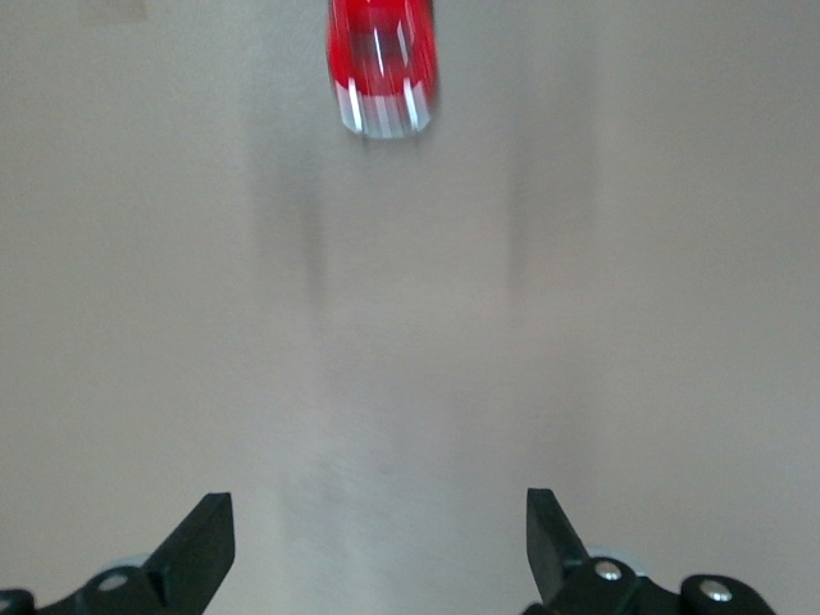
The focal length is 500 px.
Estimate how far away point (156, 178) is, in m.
0.220
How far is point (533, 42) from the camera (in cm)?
21.7
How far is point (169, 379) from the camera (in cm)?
23.4
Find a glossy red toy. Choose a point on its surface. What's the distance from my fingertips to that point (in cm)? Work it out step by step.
Where the fingertips would meet: pixel (382, 500), depth ~ 16.4 cm
Glossy red toy: pixel (382, 64), depth ~ 20.7 cm
Ahead = object depth - fingertip depth = 20.7 - 16.4 = 4.3 cm
Right of the fingertips ~ -0.3 cm
Down from the fingertips ~ -16.6 cm
Total distance = sqrt(ahead**2 + right**2 + down**2) = sqrt(4.3**2 + (-0.3)**2 + (-16.6)**2) = 17.2 cm
